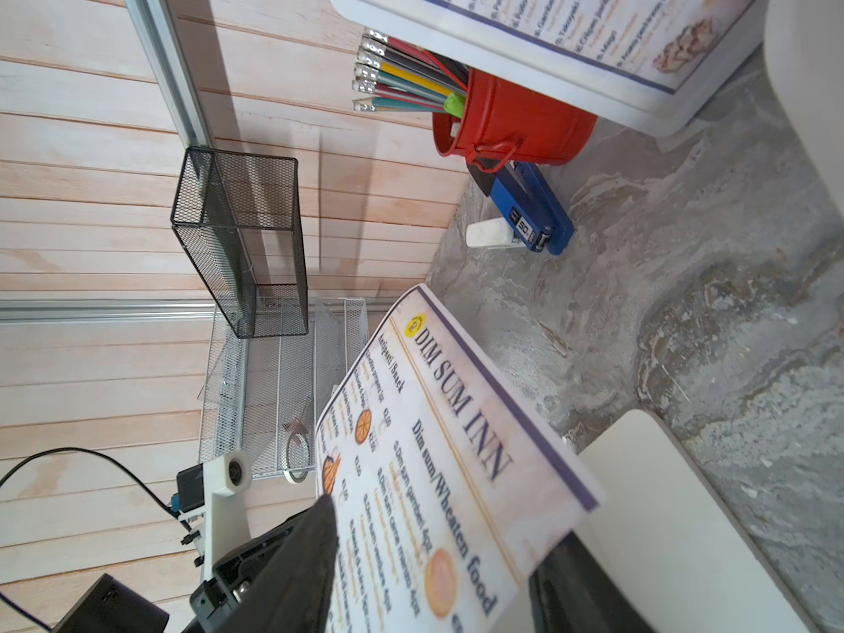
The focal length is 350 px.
Estimate the vertical offset, in the tool frame, from the end-effector axis to the menu sheet at pixel 649,40.
Up by 4.9 in
By how much should the gripper move forward to bring its tips level with the menu sheet at pixel 649,40?
About 6.6 in
The menu sheet at pixel 649,40, relative to the gripper: left side or right side?
Right
